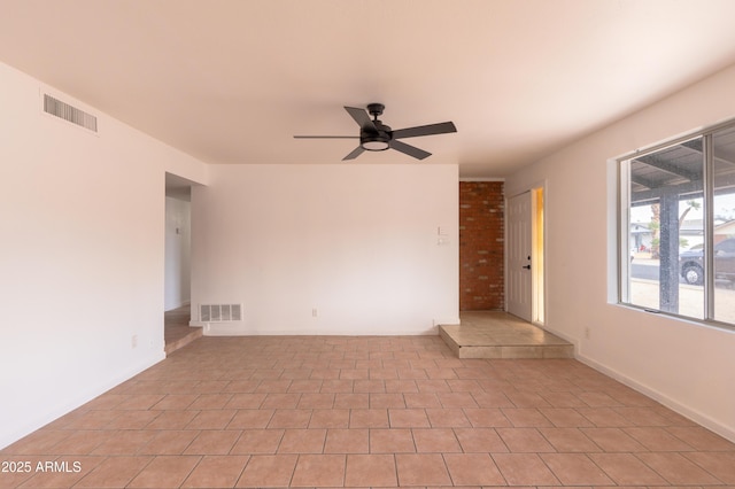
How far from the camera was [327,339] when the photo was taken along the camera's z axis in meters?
5.02

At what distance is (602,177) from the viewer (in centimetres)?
365

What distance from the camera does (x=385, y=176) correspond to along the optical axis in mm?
5230

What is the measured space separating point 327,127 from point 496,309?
4.71 meters

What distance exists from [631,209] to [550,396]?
202cm

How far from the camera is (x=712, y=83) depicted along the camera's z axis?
2.48 metres

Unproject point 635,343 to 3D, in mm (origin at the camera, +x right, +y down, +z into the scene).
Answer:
(2482, 919, 3207)

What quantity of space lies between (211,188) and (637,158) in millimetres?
5323

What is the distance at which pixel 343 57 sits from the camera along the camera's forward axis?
7.38ft

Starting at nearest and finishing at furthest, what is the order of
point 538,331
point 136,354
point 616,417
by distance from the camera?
point 616,417 < point 136,354 < point 538,331

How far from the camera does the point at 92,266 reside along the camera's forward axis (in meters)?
3.08

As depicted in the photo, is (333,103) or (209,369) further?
(209,369)

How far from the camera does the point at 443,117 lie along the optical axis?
3287 mm

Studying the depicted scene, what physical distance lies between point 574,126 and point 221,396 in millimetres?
4312

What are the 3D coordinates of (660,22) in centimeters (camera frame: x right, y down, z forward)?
(160, -121, 189)

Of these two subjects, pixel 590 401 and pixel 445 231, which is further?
pixel 445 231

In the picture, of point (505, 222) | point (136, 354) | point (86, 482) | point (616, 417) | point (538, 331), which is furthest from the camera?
point (505, 222)

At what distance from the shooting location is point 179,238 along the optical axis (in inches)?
286

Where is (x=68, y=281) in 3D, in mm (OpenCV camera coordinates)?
(-2443, 305, 2830)

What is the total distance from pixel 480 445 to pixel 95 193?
378 cm

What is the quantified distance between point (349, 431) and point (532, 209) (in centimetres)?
435

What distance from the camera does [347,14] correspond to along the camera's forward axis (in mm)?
1838

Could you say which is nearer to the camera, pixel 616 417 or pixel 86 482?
pixel 86 482
